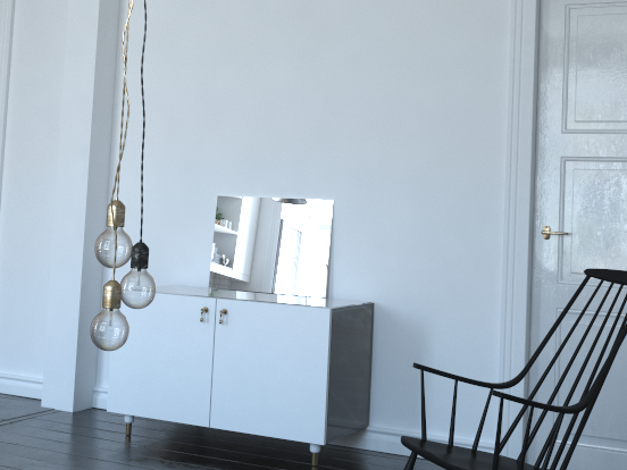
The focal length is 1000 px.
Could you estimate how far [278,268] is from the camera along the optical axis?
5303 mm

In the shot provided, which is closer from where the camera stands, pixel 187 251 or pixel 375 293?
pixel 375 293

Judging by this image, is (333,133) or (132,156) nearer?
(333,133)

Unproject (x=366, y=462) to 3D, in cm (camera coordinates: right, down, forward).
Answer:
(25, 107, 485)

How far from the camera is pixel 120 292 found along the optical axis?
1.93 metres

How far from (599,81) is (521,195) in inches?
25.7

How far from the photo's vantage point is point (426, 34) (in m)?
5.01

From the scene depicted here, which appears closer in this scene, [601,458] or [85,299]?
[601,458]

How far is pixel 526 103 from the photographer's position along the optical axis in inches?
188

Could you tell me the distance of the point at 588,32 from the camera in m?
4.72

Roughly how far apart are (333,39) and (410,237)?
1.13 metres

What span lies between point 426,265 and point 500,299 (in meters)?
0.40

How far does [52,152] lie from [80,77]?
570 millimetres

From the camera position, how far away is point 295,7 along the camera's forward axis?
5320 mm

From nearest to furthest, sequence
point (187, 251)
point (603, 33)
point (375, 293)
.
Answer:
1. point (603, 33)
2. point (375, 293)
3. point (187, 251)

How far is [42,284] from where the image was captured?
6008 mm

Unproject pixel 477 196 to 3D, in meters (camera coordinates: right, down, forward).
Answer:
(0.80, -0.19, 4.90)

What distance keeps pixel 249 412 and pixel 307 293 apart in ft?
2.43

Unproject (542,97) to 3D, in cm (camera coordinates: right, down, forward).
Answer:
(111, -67, 482)

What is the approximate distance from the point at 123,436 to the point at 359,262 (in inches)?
58.2

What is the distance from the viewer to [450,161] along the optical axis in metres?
4.95

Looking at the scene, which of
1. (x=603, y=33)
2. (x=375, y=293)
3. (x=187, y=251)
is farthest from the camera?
(x=187, y=251)

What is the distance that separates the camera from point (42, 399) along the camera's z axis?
5744 mm
